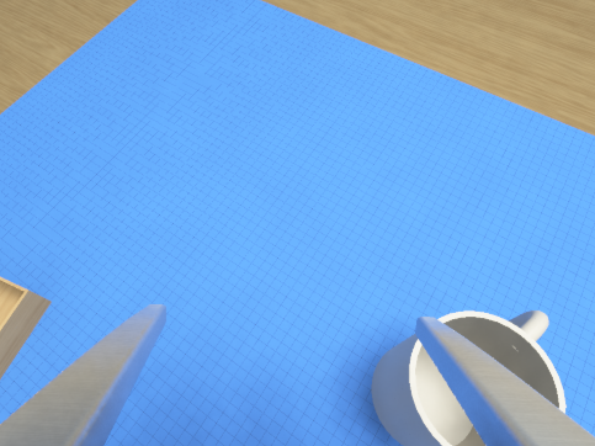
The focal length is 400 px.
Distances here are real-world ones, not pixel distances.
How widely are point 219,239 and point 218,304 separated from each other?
57mm

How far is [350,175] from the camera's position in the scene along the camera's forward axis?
1.235 feet

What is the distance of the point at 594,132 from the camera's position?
131.6cm

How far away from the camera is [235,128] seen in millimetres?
396

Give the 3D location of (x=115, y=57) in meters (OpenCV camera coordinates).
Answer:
(-0.208, -0.189, 0.436)

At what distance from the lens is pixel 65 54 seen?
1.41 metres

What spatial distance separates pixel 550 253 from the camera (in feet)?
1.15

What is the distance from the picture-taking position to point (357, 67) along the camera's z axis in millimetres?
437

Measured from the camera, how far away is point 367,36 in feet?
4.87

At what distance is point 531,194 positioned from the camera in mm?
374

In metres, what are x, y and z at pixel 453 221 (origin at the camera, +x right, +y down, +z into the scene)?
(0.134, -0.002, 0.359)
